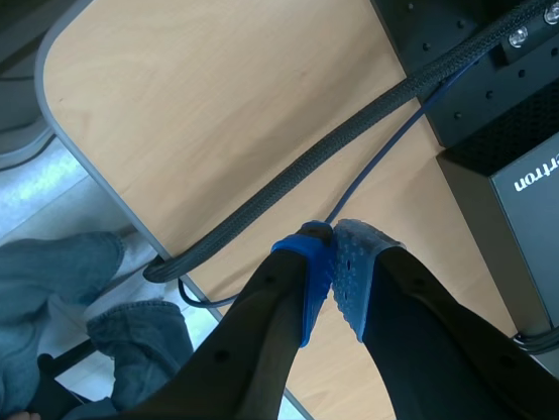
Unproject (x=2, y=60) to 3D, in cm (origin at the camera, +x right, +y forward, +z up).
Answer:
(-31.1, 46.2, 16.9)

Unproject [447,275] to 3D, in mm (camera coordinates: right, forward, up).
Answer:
(153, 353, -59)

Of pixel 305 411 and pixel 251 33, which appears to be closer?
pixel 251 33

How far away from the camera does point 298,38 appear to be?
0.927 ft

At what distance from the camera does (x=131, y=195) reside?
0.30 metres

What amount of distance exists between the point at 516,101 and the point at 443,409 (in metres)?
0.31

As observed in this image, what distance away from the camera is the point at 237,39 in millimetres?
279

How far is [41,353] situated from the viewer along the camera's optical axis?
0.96m

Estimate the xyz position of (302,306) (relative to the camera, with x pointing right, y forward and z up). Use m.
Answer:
(0.006, 0.105, -0.026)

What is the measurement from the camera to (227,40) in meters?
0.28

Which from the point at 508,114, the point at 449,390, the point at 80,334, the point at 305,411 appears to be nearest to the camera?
the point at 449,390

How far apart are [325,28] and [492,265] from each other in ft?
0.79

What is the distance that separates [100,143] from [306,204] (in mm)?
159

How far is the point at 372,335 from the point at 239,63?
0.23m

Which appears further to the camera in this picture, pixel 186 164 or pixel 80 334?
pixel 80 334

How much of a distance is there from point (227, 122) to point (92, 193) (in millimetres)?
760

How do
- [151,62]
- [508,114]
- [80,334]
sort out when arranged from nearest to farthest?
[151,62] < [508,114] < [80,334]

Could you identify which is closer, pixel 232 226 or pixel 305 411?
pixel 232 226

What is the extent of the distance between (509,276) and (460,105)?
0.14m

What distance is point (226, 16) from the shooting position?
0.27 meters

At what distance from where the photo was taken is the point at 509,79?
0.984 feet

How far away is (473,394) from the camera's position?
62 millimetres

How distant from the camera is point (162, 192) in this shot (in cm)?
30.6
